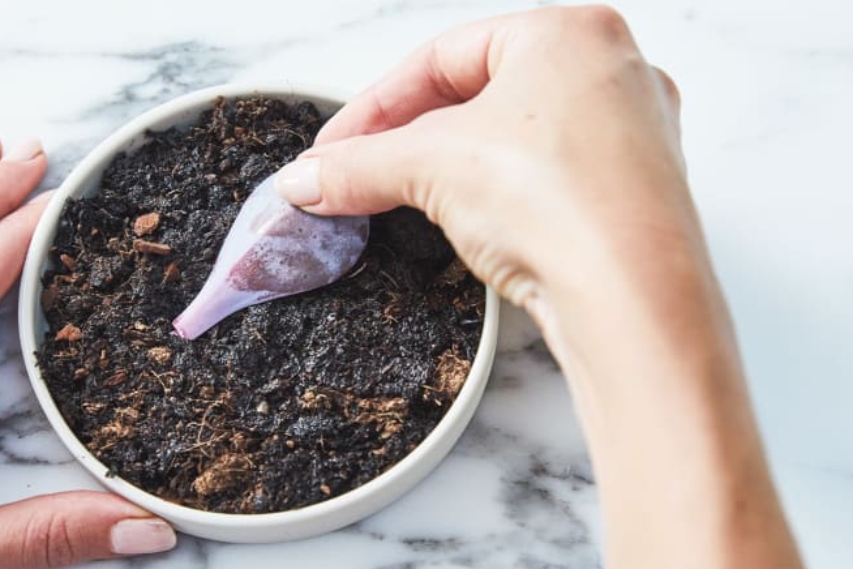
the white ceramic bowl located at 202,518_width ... 14.6cm
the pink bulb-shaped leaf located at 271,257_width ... 3.3cm
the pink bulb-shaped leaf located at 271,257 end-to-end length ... 7.1cm
